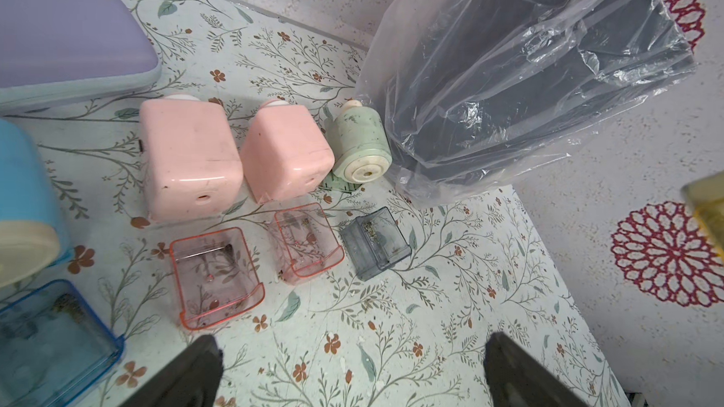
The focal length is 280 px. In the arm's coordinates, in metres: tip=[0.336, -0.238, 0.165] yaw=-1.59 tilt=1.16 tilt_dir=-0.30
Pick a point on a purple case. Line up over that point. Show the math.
Purple case: at (55, 49)
Going straight down, the gripper lands at: (244, 376)
Offset right in the picture ≈ -0.177 m
Offset up in the picture ≈ 0.174 m
Picture right, in the arm's axes = (cos(yaw), sin(yaw)) = (cos(-1.59), sin(-1.59)) = (-0.019, -1.000)
Picture up, in the arm's axes = (-sin(yaw), cos(yaw)) = (1.000, -0.019)
Move = offset right · picture right + offset up · picture up = -0.177 · (-0.019, -1.000) + 0.174 · (1.000, -0.019) = (0.177, 0.174) m
Goal = tip + move = (0.336, -0.238) + (0.177, 0.174) = (0.513, -0.064) m
Distance to move = √(0.177² + 0.174²) = 0.248 m
Already lined up (within 0.02 m)? 0.248 ≥ 0.02, so no
